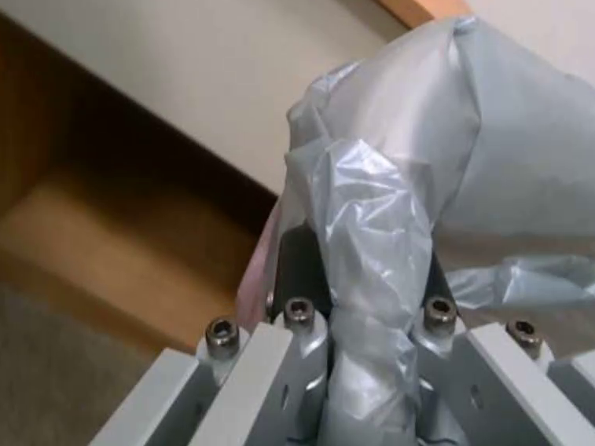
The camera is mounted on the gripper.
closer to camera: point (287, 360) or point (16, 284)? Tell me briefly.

That would be point (287, 360).

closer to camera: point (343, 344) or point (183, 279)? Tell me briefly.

That would be point (343, 344).

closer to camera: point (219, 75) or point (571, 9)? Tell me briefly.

That would be point (219, 75).

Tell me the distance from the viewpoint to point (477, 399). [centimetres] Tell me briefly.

It's 8.4 centimetres away.

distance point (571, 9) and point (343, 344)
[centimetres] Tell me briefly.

It's about 64.3 centimetres.

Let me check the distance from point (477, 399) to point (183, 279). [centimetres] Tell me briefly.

roughly 47.2 centimetres

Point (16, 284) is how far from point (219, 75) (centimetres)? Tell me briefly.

Close to 34.3 centimetres.

